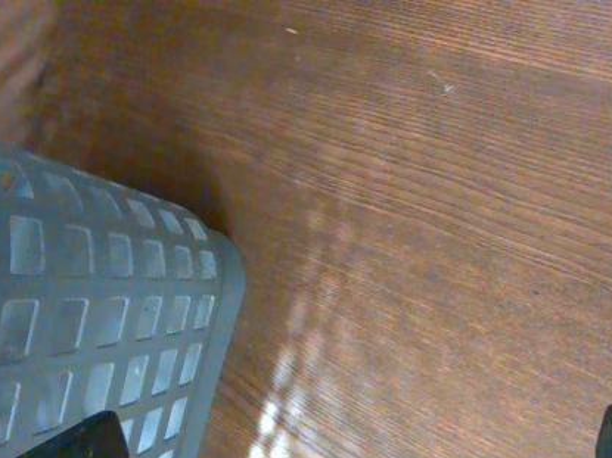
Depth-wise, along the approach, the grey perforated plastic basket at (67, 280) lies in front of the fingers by 4.1 in.
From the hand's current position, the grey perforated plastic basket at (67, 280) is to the left.
